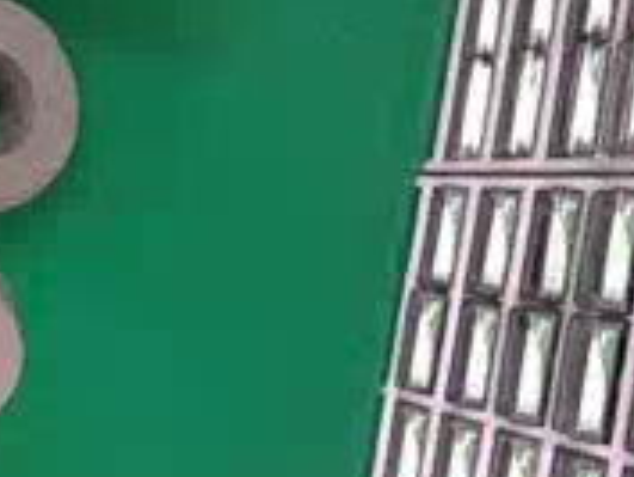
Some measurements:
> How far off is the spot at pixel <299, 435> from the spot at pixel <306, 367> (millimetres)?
roughly 48 mm
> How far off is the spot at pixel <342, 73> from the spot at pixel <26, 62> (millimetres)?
roughly 264 mm
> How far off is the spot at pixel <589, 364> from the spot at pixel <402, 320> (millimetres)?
roughly 149 mm
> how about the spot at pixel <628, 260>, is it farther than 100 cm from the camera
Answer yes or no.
no
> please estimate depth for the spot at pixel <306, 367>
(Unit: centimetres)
roughly 55 cm
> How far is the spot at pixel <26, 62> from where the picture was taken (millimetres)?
roughly 338 mm
